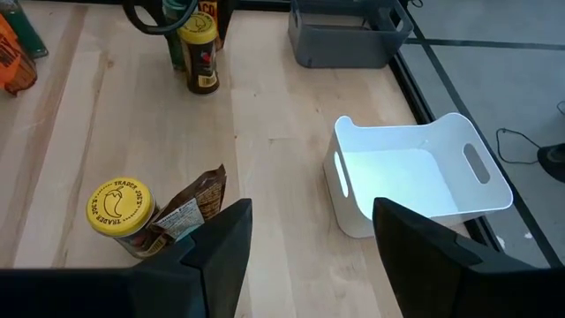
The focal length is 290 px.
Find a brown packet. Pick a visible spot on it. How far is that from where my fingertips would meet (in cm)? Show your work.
Where the fingertips would meet: at (311, 208), depth ≈ 10.9 cm
Brown packet: at (195, 206), depth ≈ 25.0 cm
Ahead = object depth − fingertip depth = 25.0 − 10.9 = 14.1 cm
Right of the fingertips ≈ -8.8 cm
Down from the fingertips ≈ 2.2 cm
Straight-line distance = √(ahead² + right² + down²) = √(14.1² + (-8.8)² + 2.2²) = 16.8 cm
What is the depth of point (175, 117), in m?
0.41
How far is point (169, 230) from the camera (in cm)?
25.3
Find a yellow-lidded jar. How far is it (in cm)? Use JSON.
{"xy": [122, 207], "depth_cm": 22.8}
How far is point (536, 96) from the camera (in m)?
1.96
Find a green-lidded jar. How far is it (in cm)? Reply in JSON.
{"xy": [26, 30], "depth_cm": 39.3}
